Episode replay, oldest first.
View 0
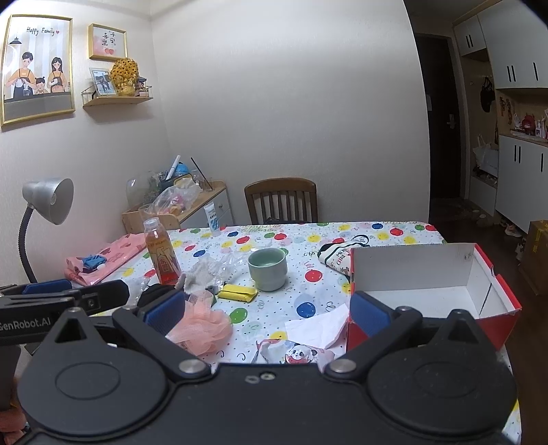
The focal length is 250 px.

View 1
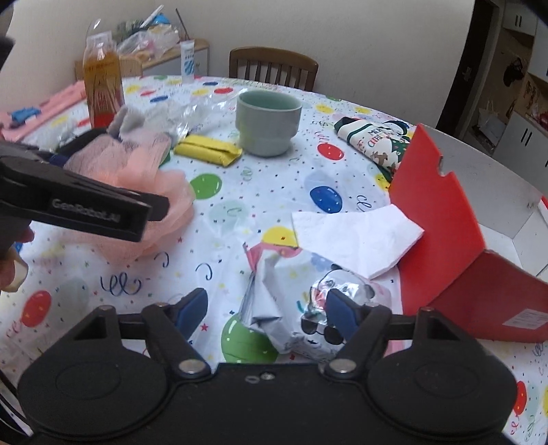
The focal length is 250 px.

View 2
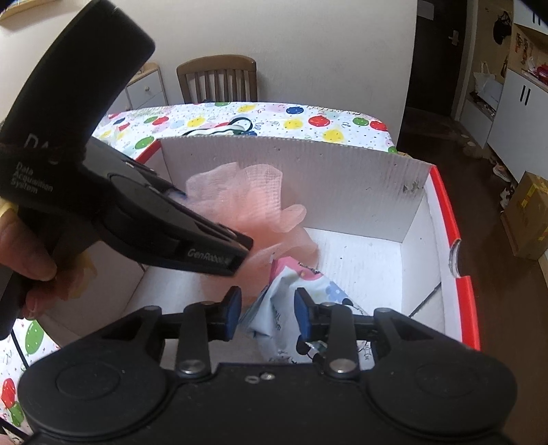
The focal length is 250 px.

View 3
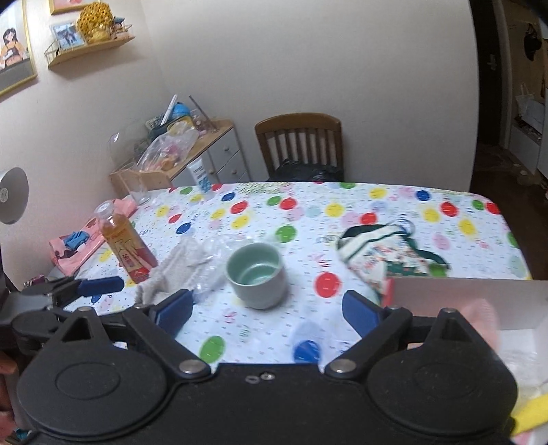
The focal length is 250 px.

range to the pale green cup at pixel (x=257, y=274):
0.4 m
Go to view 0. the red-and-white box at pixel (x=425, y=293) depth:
0.5 m
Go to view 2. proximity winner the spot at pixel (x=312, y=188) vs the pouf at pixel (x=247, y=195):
The pouf at pixel (x=247, y=195)
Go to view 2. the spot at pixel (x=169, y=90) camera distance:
1.2 m
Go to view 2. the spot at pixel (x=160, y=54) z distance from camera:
1.0 m
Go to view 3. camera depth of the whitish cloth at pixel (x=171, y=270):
0.5 m
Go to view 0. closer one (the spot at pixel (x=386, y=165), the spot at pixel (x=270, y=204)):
The spot at pixel (x=386, y=165)
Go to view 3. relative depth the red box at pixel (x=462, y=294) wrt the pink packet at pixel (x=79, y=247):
-0.5 m
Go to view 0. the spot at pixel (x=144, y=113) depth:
1.3 m
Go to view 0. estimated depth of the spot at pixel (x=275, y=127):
1.4 m
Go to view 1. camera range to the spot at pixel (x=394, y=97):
1.1 m
